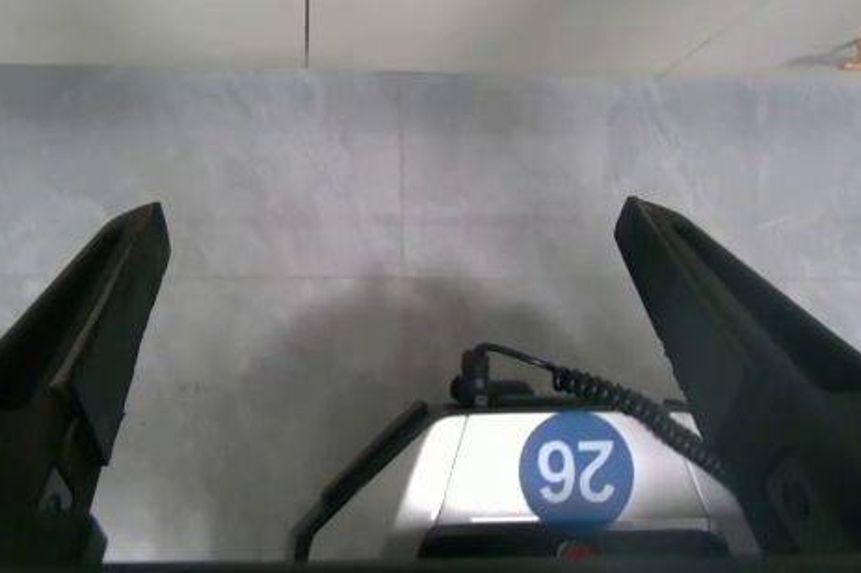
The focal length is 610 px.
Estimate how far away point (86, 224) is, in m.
0.73
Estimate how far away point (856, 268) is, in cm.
81.1
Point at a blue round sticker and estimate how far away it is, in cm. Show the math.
Location: (573, 462)
Edge pixels: (576, 412), (576, 527)
Size in the image = 527 - 412 = 115 px
Real size: about 9.4 cm
Distance from the camera = focal length * real size / size in the image = 610 * 9.4 / 115 = 49.9 cm
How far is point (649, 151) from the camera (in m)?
0.80
